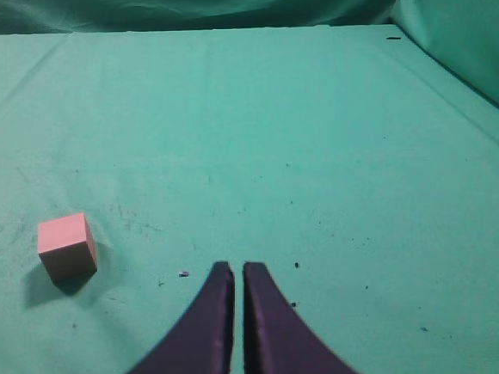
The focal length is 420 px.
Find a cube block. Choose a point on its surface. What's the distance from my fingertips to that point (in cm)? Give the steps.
Where the fingertips would meet: at (235, 262), depth ≈ 12.1 cm
Cube block: at (66, 241), depth ≈ 27.4 cm
Ahead = object depth − fingertip depth = 27.4 − 12.1 = 15.3 cm
Right of the fingertips ≈ -11.0 cm
Down from the fingertips ≈ 1.8 cm
Straight-line distance = √(ahead² + right² + down²) = √(15.3² + (-11.0)² + 1.8²) = 18.9 cm
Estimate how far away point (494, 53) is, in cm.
44.8
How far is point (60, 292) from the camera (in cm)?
27.9
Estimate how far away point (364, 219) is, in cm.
31.5
